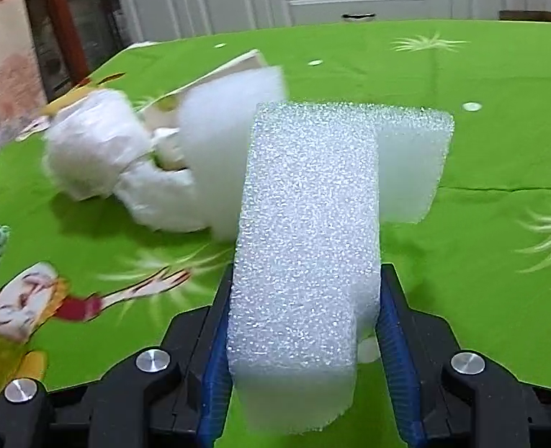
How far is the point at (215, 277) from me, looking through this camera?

21.2 cm

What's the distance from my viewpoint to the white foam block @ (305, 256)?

10.0 cm

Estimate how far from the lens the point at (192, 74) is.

42.1 cm

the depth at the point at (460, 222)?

20.0 cm

